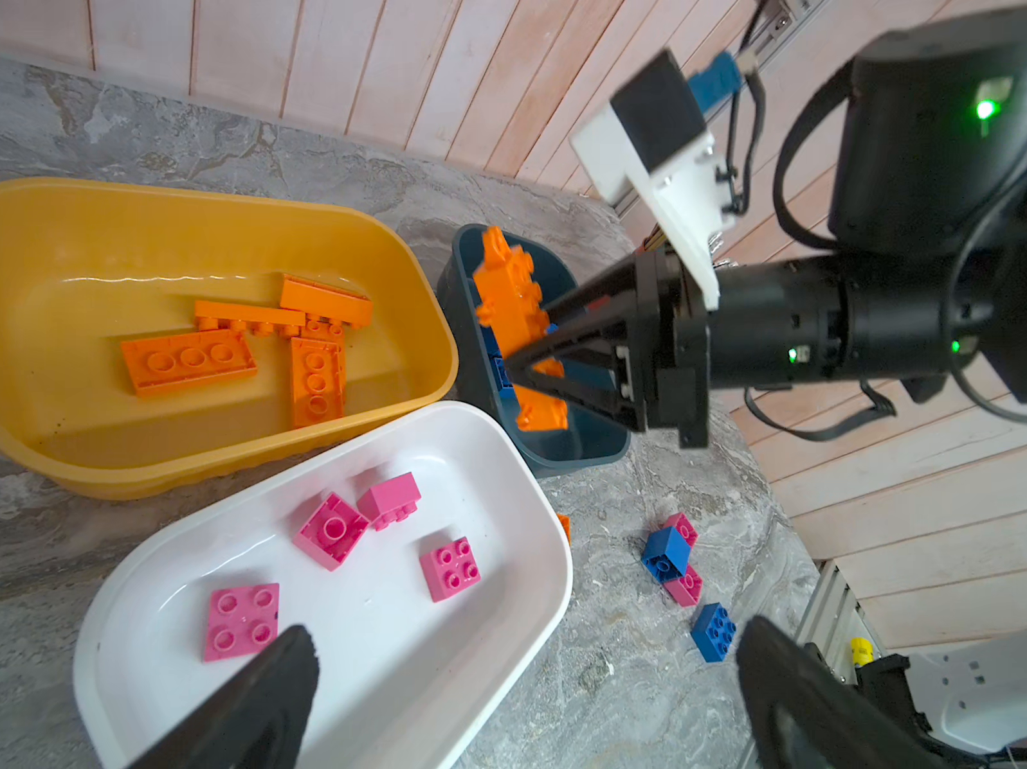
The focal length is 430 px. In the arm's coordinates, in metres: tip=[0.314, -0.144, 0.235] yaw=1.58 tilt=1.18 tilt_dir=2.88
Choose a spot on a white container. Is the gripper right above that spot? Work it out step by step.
White container: at (420, 662)
Spot straight below the gripper: (303, 703)
Gap right in the picture ≈ 0.067 m
Gap up in the picture ≈ 0.022 m
Picture right, in the arm's axes = (cos(yaw), sin(yaw)) = (cos(1.58), sin(1.58)) = (-0.009, 1.000)
Picture up, in the arm's axes = (-sin(yaw), cos(yaw)) = (-1.000, -0.009)
Move = gap right · picture right + gap up · picture up = 0.067 · (-0.009, 1.000) + 0.022 · (-1.000, -0.009) = (-0.023, 0.067) m
Target = tip + move = (0.314, -0.144) + (-0.023, 0.067) = (0.291, -0.077) m
Distance to move = √((-0.023)² + 0.067²) = 0.071 m
Lined up (within 0.02 m)? 0.071 ≥ 0.02, so no
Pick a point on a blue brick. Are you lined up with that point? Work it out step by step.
Blue brick: at (712, 630)
Spot straight below the gripper: (303, 703)
Gap right in the picture ≈ 0.376 m
Gap up in the picture ≈ 0.064 m
Picture right, in the arm's axes = (cos(yaw), sin(yaw)) = (cos(1.58), sin(1.58)) = (-0.009, 1.000)
Picture up, in the arm's axes = (-sin(yaw), cos(yaw)) = (-1.000, -0.009)
Move = gap right · picture right + gap up · picture up = 0.376 · (-0.009, 1.000) + 0.064 · (-1.000, -0.009) = (-0.067, 0.375) m
Target = tip + move = (0.314, -0.144) + (-0.067, 0.375) = (0.247, 0.231) m
Distance to move = √((-0.067)² + 0.375²) = 0.381 m
Lined up (within 0.02 m)? 0.381 ≥ 0.02, so no
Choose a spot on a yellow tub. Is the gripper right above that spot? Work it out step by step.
Yellow tub: at (72, 268)
Spot straight below the gripper: (303, 703)
Gap right in the picture ≈ -0.191 m
Gap up in the picture ≈ 0.202 m
Picture right, in the arm's axes = (cos(yaw), sin(yaw)) = (cos(1.58), sin(1.58)) = (-0.009, 1.000)
Picture up, in the arm's axes = (-sin(yaw), cos(yaw)) = (-1.000, -0.009)
Move = gap right · picture right + gap up · picture up = -0.191 · (-0.009, 1.000) + 0.202 · (-1.000, -0.009) = (-0.200, -0.193) m
Target = tip + move = (0.314, -0.144) + (-0.200, -0.193) = (0.114, -0.337) m
Distance to move = √((-0.200)² + (-0.193)²) = 0.278 m
Lined up (within 0.02 m)? 0.278 ≥ 0.02, so no
